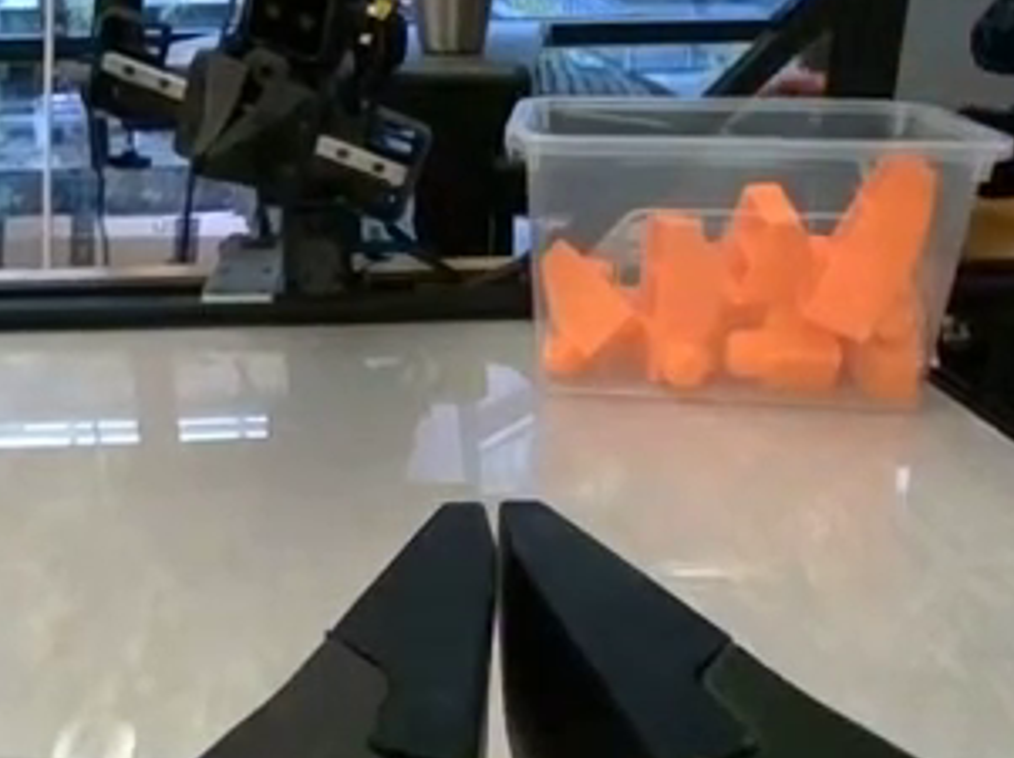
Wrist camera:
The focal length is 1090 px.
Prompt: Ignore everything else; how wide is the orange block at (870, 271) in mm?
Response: 45 millimetres

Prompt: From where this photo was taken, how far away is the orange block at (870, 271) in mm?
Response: 570 millimetres

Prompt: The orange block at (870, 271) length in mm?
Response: 98 millimetres

